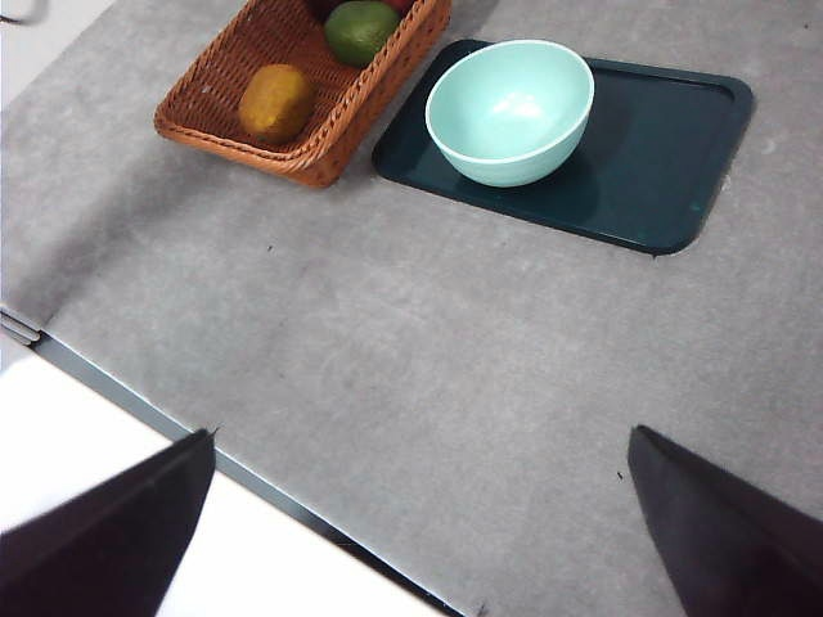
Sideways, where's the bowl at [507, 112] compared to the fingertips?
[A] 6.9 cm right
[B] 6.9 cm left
[A] 6.9 cm right
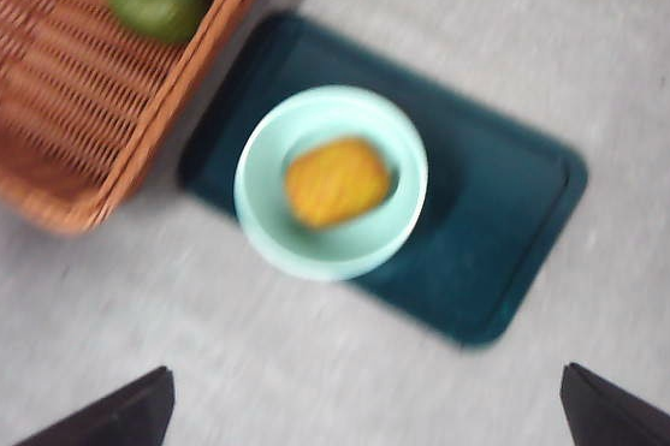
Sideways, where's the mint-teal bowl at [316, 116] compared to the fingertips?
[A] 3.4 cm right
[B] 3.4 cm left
[B] 3.4 cm left
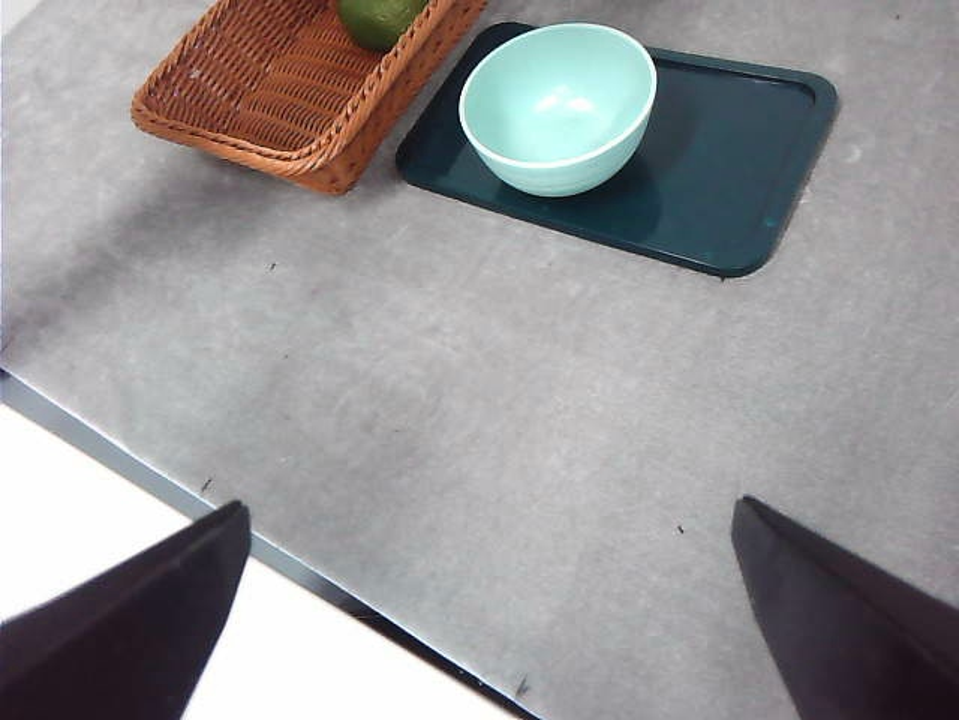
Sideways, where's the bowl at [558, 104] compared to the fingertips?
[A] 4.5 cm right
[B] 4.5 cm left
[A] 4.5 cm right
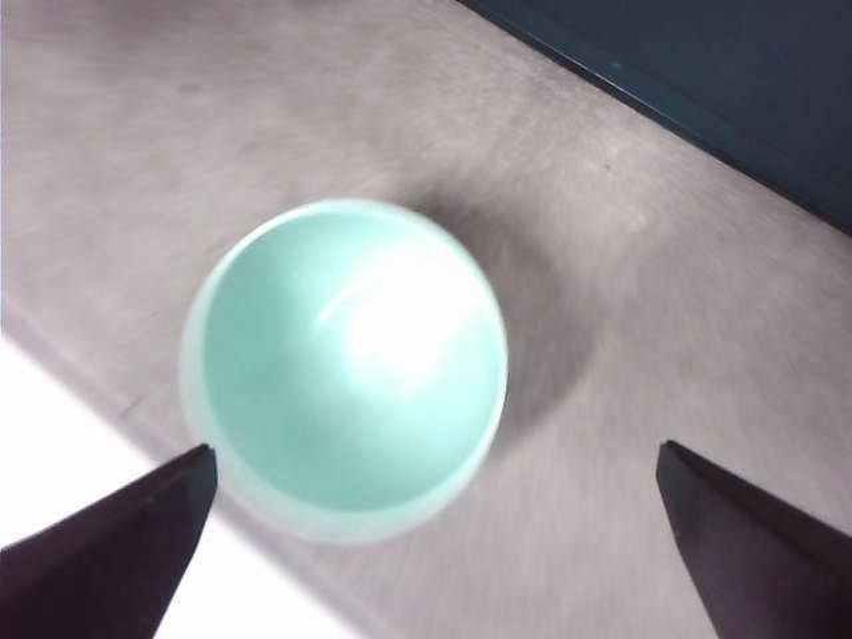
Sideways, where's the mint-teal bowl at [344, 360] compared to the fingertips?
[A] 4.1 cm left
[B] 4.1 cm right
[A] 4.1 cm left
